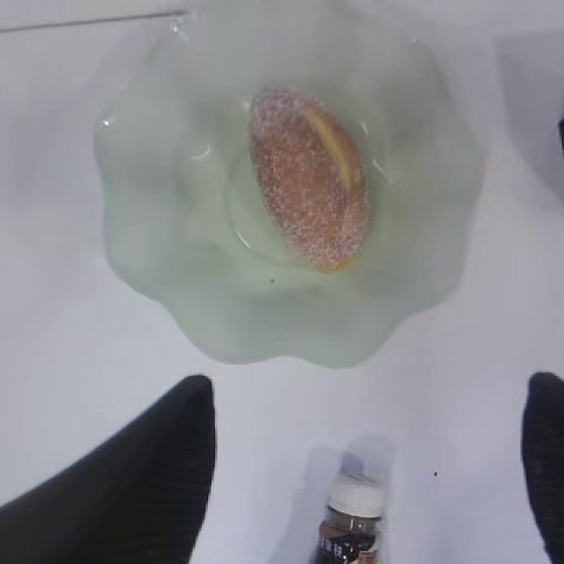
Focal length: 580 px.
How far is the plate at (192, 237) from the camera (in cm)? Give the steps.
True size ~ 21.3 cm
Opposite edges: (103, 183), (482, 183)
Apparent size = 482 - 103 = 379 px
Depth = focal length * true size / apparent size = 580 * 21.3 / 379 = 32.6 cm
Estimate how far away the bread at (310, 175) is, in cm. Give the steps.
True size ~ 11.2 cm
Opposite edges: (282, 89), (341, 267)
Apparent size = sqrt((341 - 282)**2 + (267 - 89)**2) = 188 px
Depth = focal length * true size / apparent size = 580 * 11.2 / 188 = 34.6 cm
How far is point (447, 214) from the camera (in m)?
0.347
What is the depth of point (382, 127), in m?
0.378
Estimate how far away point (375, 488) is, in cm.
34.2
